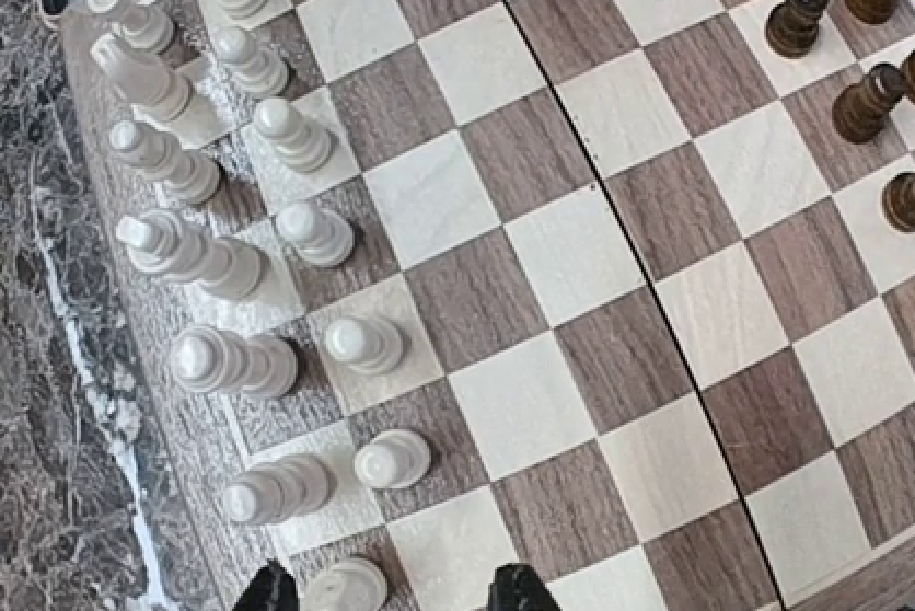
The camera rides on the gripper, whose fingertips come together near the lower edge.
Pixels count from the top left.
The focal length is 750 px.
gripper-frame offset to the board @ (576, 141): Right: 50 millimetres, up: 20 millimetres and forward: 128 millimetres.
